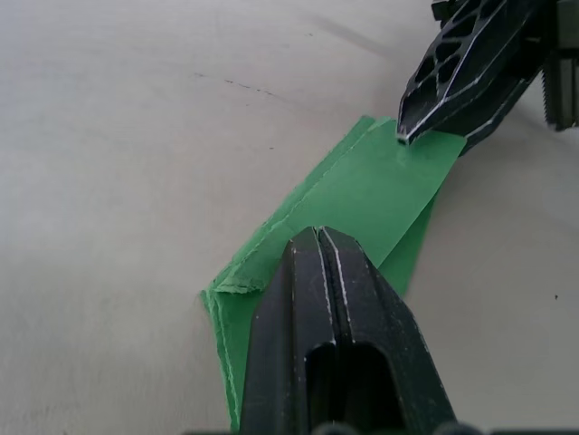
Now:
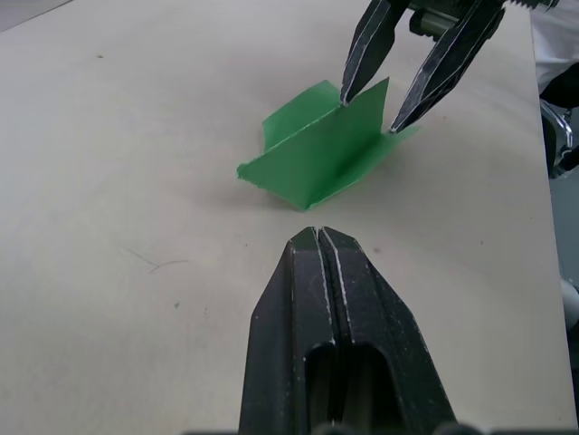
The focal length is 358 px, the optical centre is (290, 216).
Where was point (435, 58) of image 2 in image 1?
moved
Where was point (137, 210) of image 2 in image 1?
out of view
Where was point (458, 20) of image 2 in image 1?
moved
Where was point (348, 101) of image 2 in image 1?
moved
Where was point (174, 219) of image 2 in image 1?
out of view
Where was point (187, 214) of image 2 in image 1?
out of view
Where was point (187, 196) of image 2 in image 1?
out of view
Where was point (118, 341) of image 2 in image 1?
out of view
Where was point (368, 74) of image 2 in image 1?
moved
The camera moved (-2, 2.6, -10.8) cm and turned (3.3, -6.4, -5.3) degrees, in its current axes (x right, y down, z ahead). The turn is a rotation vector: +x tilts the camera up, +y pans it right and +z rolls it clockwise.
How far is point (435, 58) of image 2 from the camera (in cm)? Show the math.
Same point in image 1: it moved, so can't triangulate
Depth ≈ 16.8 cm
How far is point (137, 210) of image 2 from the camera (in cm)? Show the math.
Same point in image 1: out of view, so can't triangulate
Depth ≈ 19.1 cm
